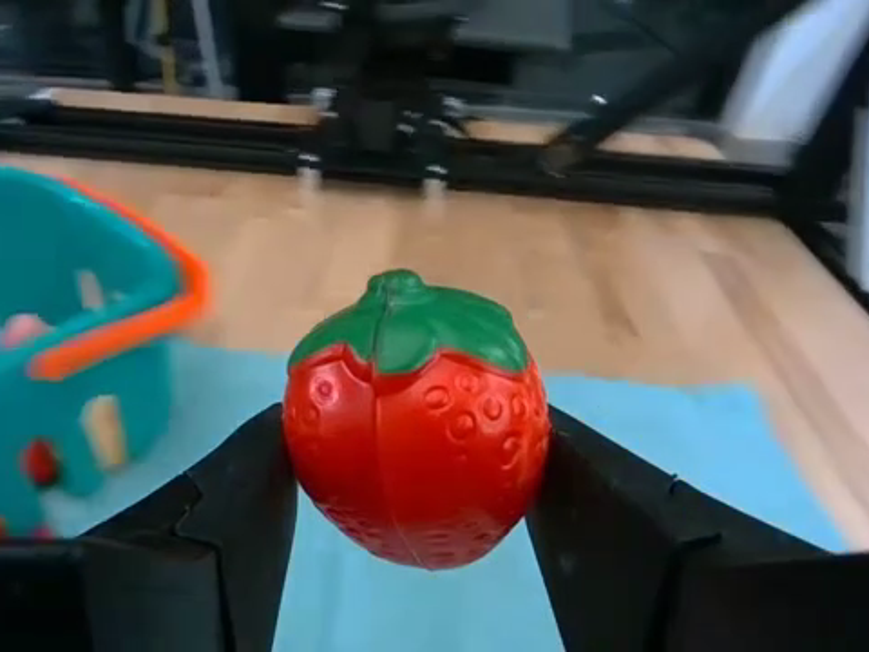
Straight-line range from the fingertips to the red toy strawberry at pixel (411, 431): 3.2 cm.
